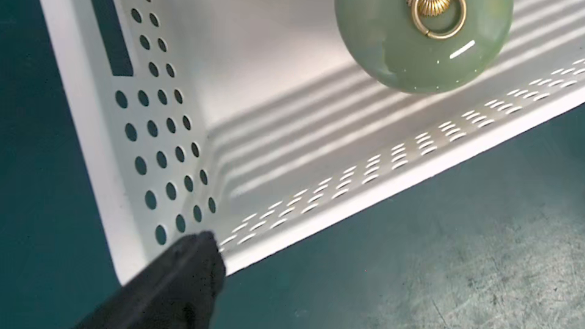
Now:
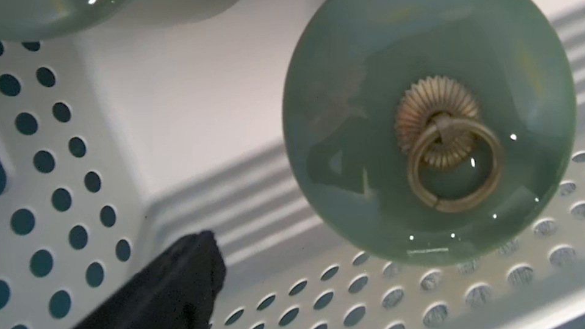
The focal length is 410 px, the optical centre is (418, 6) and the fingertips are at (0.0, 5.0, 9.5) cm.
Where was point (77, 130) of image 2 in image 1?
[170, 60]
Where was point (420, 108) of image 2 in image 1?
out of view
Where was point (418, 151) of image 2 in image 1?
[417, 1]
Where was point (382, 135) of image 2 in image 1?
out of view
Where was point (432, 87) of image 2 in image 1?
out of view
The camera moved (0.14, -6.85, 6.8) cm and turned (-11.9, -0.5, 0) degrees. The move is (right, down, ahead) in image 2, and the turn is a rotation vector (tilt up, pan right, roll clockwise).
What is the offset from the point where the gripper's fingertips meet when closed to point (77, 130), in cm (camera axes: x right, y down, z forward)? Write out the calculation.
Match in image 1: (170, 60)
Lens distortion: small
Without the rotation = (170, 60) rotated by (11.9, 0.5, 0) degrees = (176, -26)
Disparity in y = -26 - 130 = -156 px
Pixels from centre = -26 - 6 = -32 px
Depth = (focal length · move down - pixels from centre · move ahead) / disparity = (410 · (-6.85) - (-32) · 6.8) / (-156) = (-2808.5 - (-217.6)) / (-156) = -2590.9 / (-156) = 16.6 cm
Right of the camera ≈ -13.8 cm
Down from the camera ≈ 4.6 cm
From the fingertips = (right, down, depth) - fingertips = (-13.8, 4.6, 16.6) - (0.0, 5.0, 9.5) = (-13.8, -0.4, 7.1) cm
Between the fingers? no
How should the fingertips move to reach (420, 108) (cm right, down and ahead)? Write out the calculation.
Match in image 1: out of view, so can't triangulate
Estimated depth ≈ 9.8 cm
Right of the camera = (x - centre x) · depth / focal length = (420 - 418) · 9.8 / 410 = 0.0 cm
Down from the camera = (y - centre y) · depth / focal length = (108 - 6) · 9.8 / 410 = 2.4 cm
From the fingertips = (right, down, depth) - fingertips = (0.0, 2.4, 9.8) - (0.0, 5.0, 9.5) = (0.0, -2.6, 0.3) cm
Between the fingers? no
